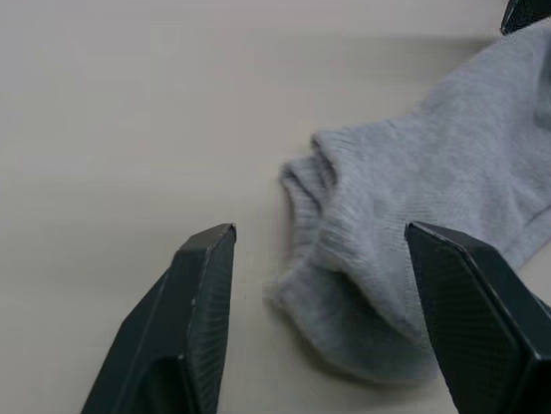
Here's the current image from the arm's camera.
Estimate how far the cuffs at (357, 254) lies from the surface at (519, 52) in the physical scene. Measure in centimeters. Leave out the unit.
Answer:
16.2
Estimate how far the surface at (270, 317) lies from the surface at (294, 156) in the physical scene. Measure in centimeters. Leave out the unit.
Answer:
6.9
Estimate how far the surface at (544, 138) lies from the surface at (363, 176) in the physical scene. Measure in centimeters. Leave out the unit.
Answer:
10.3
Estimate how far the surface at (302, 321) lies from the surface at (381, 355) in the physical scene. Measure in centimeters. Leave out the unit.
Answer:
2.1
